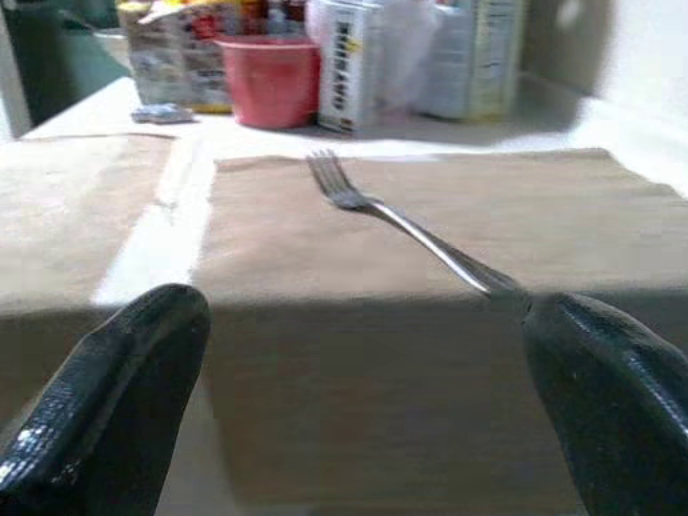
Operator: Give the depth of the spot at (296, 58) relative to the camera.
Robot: 52.7 cm from the camera.
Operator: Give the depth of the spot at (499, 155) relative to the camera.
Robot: 47.2 cm from the camera.
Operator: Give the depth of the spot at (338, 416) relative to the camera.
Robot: 29.5 cm from the camera.
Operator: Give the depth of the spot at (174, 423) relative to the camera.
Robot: 8.5 cm from the camera.
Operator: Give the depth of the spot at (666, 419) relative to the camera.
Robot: 6.5 cm from the camera.
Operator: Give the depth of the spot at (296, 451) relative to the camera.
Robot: 30.4 cm from the camera.
